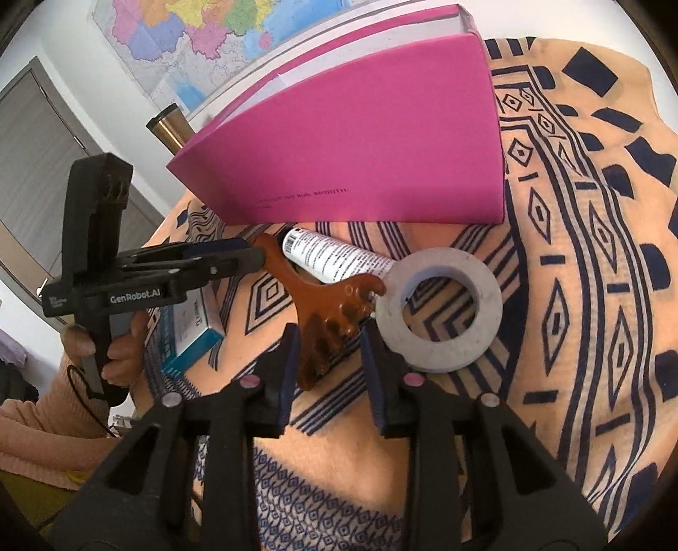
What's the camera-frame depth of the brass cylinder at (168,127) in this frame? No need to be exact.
42cm.
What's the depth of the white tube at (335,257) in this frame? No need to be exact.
15cm.
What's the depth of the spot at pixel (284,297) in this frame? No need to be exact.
18cm.
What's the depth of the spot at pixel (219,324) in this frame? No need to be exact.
18cm.
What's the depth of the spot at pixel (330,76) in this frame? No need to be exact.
9cm.
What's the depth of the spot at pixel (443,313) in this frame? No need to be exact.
12cm.
